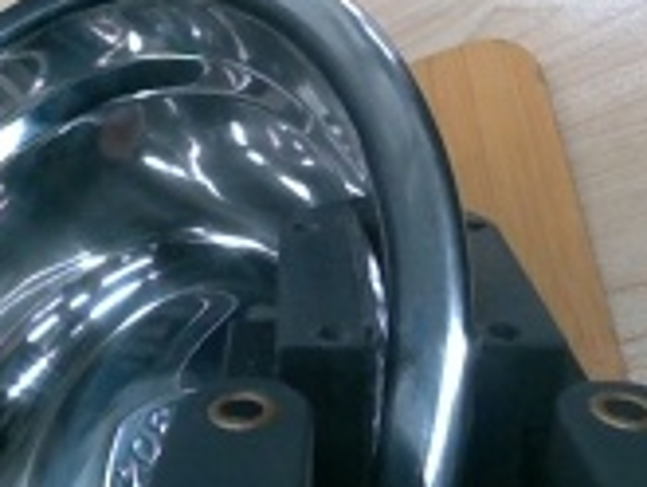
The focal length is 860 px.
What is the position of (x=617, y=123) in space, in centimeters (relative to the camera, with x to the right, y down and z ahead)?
(5.0, -2.1, 14.7)

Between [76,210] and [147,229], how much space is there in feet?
0.049

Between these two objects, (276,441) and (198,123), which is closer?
(276,441)

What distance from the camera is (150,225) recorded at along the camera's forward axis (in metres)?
0.160

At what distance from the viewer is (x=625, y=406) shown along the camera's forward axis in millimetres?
71

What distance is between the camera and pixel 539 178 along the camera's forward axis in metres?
0.146

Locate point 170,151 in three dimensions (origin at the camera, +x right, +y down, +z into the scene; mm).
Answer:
(-28, -17, 154)

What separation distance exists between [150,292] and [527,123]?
75 millimetres

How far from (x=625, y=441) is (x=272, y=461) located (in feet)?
0.088

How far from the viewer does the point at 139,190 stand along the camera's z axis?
15.9 centimetres

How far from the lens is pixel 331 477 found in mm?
75

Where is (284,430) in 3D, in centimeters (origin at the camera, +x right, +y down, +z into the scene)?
(-0.3, 1.5, 6.7)

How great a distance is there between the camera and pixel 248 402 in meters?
0.071

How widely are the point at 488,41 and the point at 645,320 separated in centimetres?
6.7

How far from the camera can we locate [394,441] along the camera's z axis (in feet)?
0.238

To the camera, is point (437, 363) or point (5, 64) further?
point (5, 64)

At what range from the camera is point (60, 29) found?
0.148m

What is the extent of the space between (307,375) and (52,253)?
0.104 metres

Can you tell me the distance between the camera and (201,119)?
0.147 meters

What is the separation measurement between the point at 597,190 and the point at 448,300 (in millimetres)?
75
